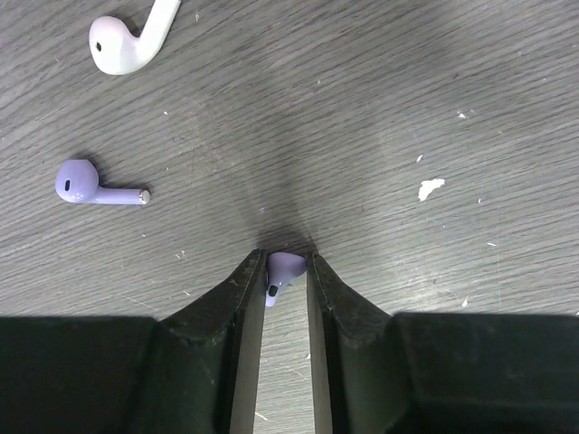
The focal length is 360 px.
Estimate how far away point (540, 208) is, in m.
0.129
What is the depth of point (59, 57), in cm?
11.5
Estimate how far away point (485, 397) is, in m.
0.030
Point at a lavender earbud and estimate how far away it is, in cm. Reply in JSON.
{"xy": [77, 185], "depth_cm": 12.8}
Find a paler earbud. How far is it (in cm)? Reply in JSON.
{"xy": [119, 53], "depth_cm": 10.3}
